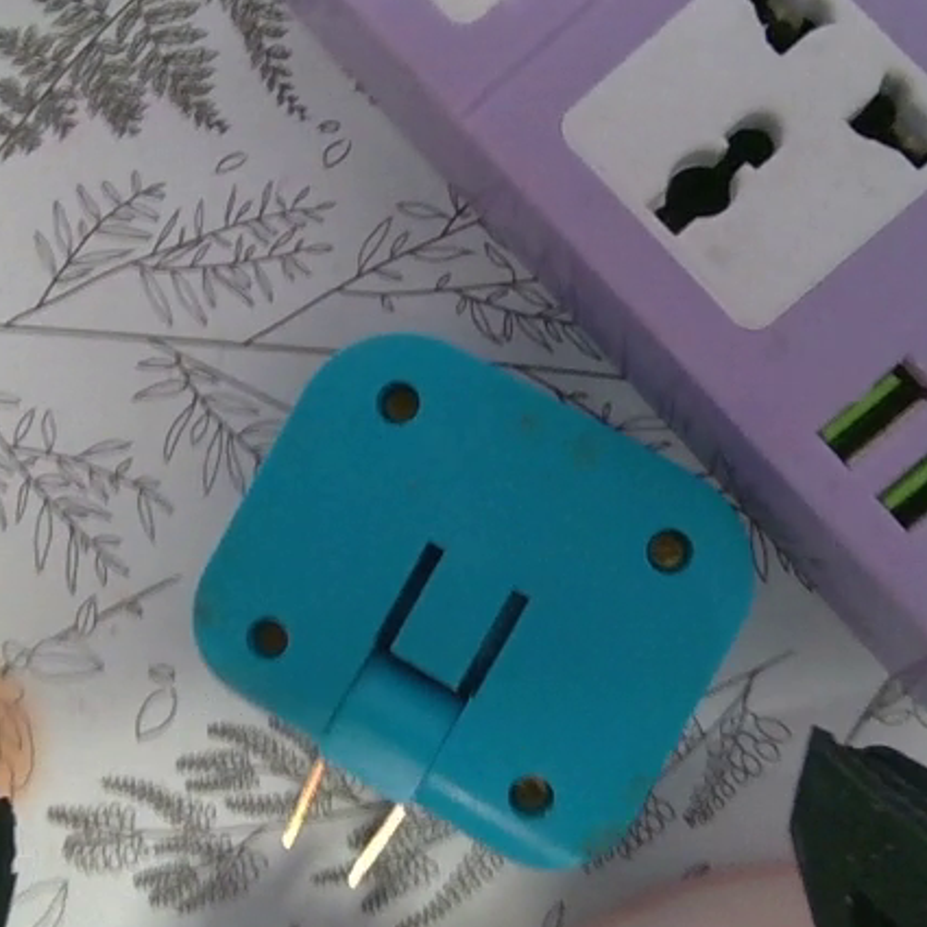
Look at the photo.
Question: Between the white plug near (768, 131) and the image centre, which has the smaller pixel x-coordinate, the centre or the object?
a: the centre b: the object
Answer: a

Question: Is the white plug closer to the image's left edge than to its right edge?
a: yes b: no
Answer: b

